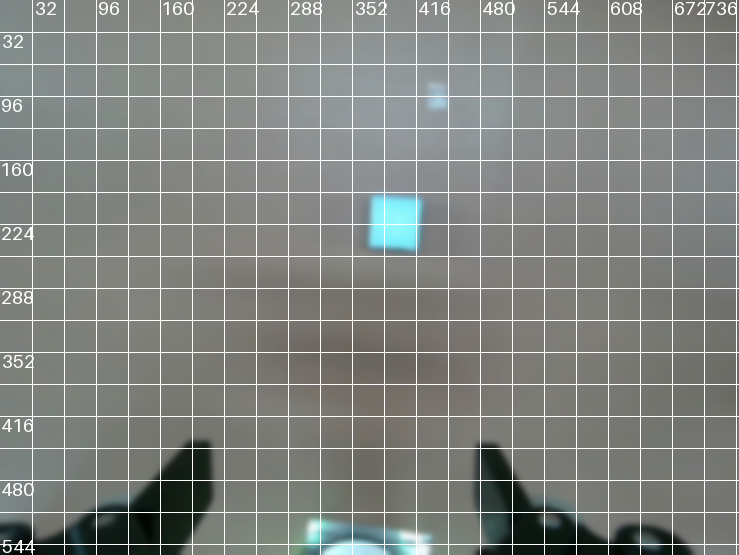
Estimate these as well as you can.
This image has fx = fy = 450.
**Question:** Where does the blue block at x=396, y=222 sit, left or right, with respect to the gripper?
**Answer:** right

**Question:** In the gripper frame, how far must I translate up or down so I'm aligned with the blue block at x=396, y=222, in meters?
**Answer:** up by 0.101

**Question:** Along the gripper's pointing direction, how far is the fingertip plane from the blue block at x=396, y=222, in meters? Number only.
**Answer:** 0.383

